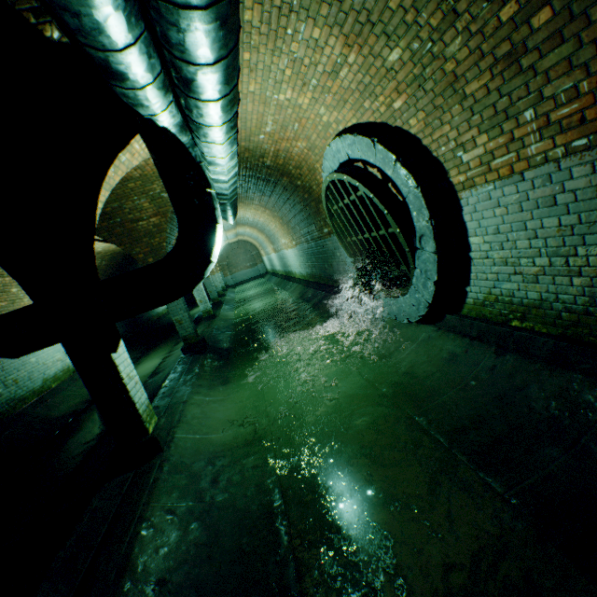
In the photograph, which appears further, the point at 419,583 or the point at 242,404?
the point at 242,404

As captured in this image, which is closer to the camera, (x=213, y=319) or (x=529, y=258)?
(x=529, y=258)

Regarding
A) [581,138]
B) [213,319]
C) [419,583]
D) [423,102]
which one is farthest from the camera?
[213,319]

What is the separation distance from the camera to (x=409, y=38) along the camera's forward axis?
2865 millimetres

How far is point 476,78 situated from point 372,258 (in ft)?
11.3

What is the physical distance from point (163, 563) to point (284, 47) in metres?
5.38

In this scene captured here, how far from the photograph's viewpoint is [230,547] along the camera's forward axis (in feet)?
8.51

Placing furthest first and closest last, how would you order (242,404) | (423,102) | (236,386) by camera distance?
1. (236,386)
2. (242,404)
3. (423,102)

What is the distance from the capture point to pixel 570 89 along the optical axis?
7.04 feet

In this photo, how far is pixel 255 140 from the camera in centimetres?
627

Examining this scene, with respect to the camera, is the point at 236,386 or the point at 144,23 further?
the point at 236,386

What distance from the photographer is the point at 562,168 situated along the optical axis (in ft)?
7.91

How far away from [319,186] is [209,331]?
6675 millimetres

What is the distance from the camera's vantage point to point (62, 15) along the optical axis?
196 centimetres

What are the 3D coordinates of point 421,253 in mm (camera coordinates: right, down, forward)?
(1711, -631, 4164)

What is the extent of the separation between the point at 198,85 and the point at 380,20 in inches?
74.5

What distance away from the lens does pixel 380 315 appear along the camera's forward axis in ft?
20.9

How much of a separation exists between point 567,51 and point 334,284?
798 cm

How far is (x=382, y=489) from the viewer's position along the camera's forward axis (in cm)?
283

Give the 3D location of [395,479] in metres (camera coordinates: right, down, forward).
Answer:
(0.93, 1.75, 2.88)

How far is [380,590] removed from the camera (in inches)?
81.9

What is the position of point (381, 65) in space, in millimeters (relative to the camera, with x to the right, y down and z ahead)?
(924, -2577, 3305)

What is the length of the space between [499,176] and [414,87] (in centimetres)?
135
